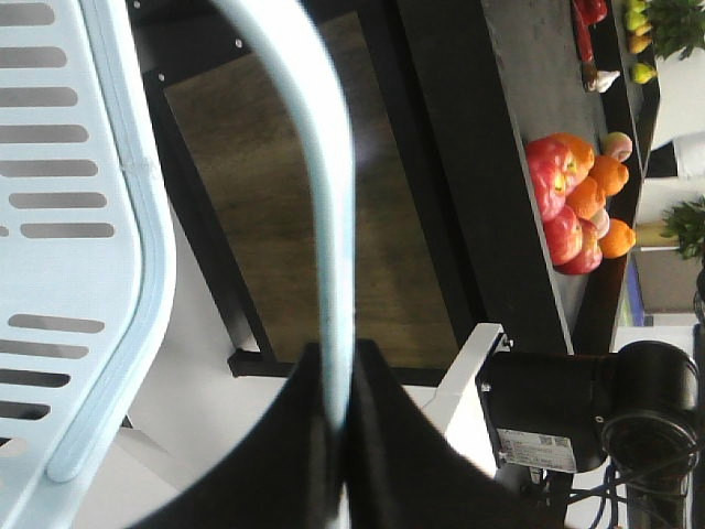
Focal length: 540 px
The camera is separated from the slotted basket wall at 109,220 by 0.25 metres.
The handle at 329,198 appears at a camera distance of 0.08 metres.
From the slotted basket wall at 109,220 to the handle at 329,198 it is 0.20 metres.
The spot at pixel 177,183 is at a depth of 1.13 metres.
